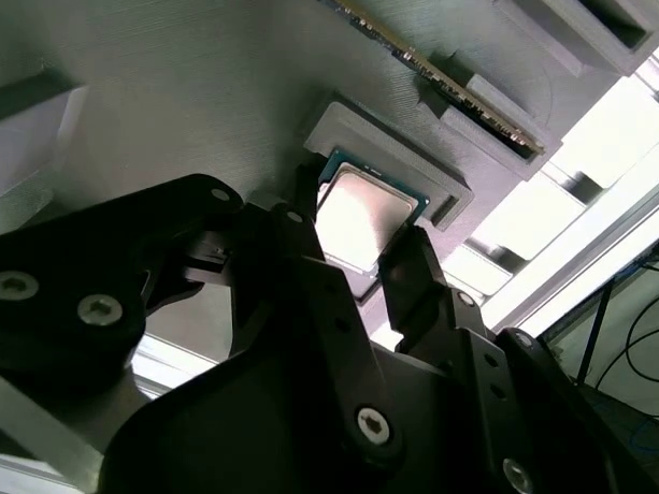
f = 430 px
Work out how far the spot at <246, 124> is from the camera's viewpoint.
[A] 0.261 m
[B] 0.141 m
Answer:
[B] 0.141 m
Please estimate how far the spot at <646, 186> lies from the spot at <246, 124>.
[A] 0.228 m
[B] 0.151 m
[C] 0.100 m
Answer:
[B] 0.151 m
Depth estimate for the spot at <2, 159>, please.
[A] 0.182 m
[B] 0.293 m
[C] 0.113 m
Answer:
[C] 0.113 m
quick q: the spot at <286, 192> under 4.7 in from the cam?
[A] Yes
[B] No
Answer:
[B] No
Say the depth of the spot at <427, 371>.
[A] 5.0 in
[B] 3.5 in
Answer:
[B] 3.5 in
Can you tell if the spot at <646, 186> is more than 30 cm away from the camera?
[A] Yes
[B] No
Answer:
[B] No
